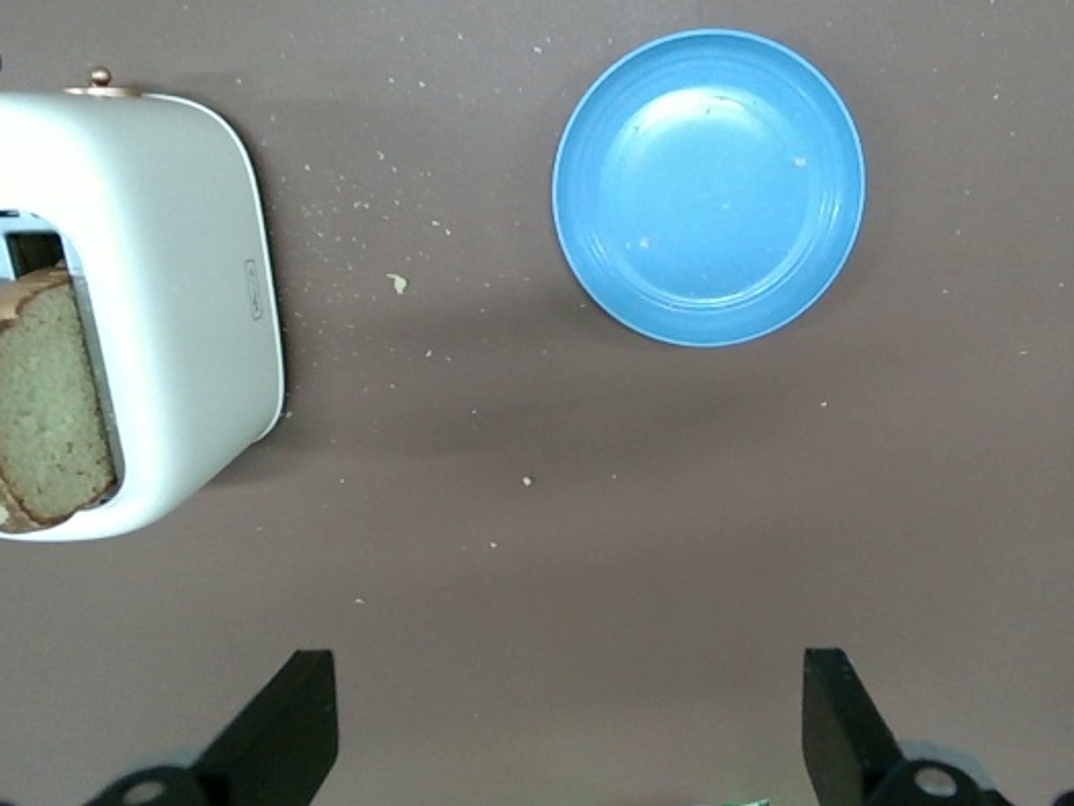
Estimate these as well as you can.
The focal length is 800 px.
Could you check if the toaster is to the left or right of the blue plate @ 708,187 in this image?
left
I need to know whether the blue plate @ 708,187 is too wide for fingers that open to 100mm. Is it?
yes
